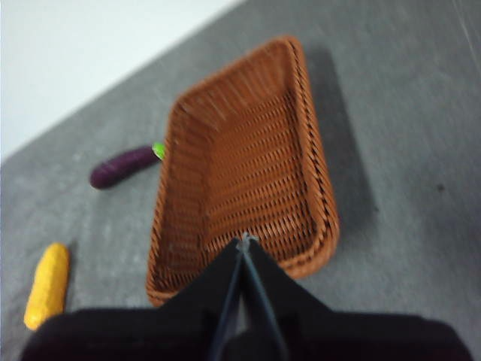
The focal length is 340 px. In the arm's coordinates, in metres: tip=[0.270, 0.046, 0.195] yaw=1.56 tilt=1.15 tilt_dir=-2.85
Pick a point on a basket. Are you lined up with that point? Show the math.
Basket: pixel (244, 169)
Where the gripper would land if lowered vertically: (376, 347)
Gap right in the picture ≈ -0.098 m
Gap up in the picture ≈ 0.196 m
Picture right, in the arm's axes = (cos(yaw), sin(yaw)) = (cos(1.56), sin(1.56)) = (0.011, 1.000)
Picture up, in the arm's axes = (-sin(yaw), cos(yaw)) = (-1.000, 0.011)
Move = gap right * picture right + gap up * picture up = -0.098 * (0.011, 1.000) + 0.196 * (-1.000, 0.011) = (-0.197, -0.096) m
Target = tip + move = (0.270, 0.046) + (-0.197, -0.096) = (0.073, -0.050) m
Length of the move = sqrt((-0.197)^2 + (-0.096)^2) = 0.219 m
Lined up (within 0.02 m)? 0.219 >= 0.02, so no
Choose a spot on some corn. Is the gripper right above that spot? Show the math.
Corn: pixel (47, 295)
Where the gripper would land if lowered vertically: (376, 347)
Gap right in the picture ≈ -0.401 m
Gap up in the picture ≈ 0.103 m
Picture right, in the arm's axes = (cos(yaw), sin(yaw)) = (cos(1.56), sin(1.56)) = (0.011, 1.000)
Picture up, in the arm's axes = (-sin(yaw), cos(yaw)) = (-1.000, 0.011)
Move = gap right * picture right + gap up * picture up = -0.401 * (0.011, 1.000) + 0.103 * (-1.000, 0.011) = (-0.107, -0.400) m
Target = tip + move = (0.270, 0.046) + (-0.107, -0.400) = (0.163, -0.354) m
Length of the move = sqrt((-0.107)^2 + (-0.400)^2) = 0.414 m
Lined up (within 0.02 m)? 0.414 >= 0.02, so no
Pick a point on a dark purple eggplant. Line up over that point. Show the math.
Dark purple eggplant: pixel (124, 165)
Where the gripper would land if lowered vertically: (376, 347)
Gap right in the picture ≈ -0.302 m
Gap up in the picture ≈ 0.281 m
Picture right, in the arm's axes = (cos(yaw), sin(yaw)) = (cos(1.56), sin(1.56)) = (0.011, 1.000)
Picture up, in the arm's axes = (-sin(yaw), cos(yaw)) = (-1.000, 0.011)
Move = gap right * picture right + gap up * picture up = -0.302 * (0.011, 1.000) + 0.281 * (-1.000, 0.011) = (-0.284, -0.299) m
Target = tip + move = (0.270, 0.046) + (-0.284, -0.299) = (-0.014, -0.253) m
Length of the move = sqrt((-0.284)^2 + (-0.299)^2) = 0.412 m
Lined up to begin with (within 0.02 m)? 0.412 >= 0.02, so no
